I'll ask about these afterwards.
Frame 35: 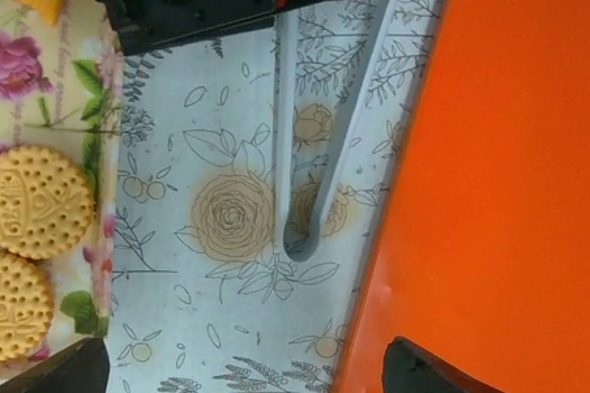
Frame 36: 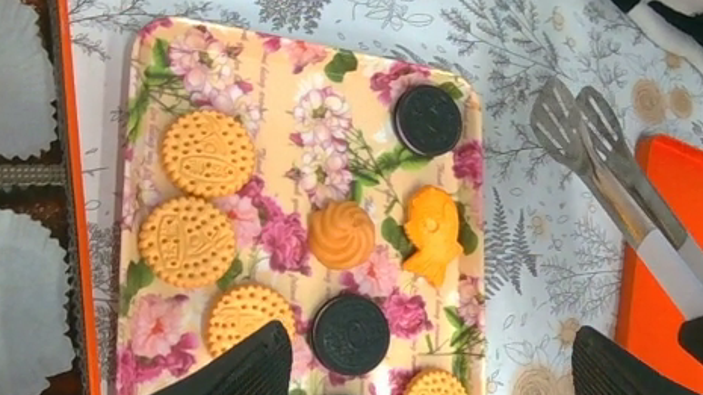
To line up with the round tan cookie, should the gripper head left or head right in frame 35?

left

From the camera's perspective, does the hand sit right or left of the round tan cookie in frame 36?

right

